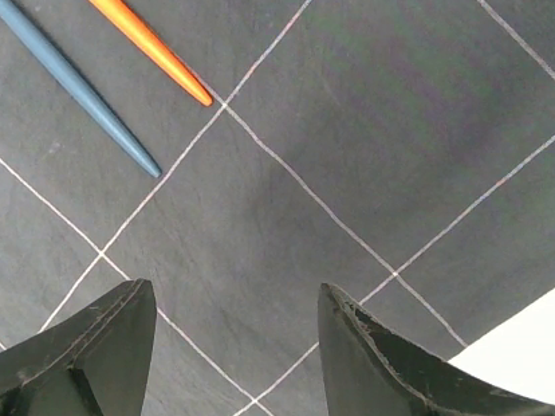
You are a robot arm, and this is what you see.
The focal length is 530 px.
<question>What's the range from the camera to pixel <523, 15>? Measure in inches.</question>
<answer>approximately 7.0 inches</answer>
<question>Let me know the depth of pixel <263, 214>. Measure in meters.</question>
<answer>approximately 0.214 meters</answer>
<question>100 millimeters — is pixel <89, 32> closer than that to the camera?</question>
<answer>no</answer>
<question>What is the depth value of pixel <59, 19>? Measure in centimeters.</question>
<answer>approximately 21.0 centimeters</answer>
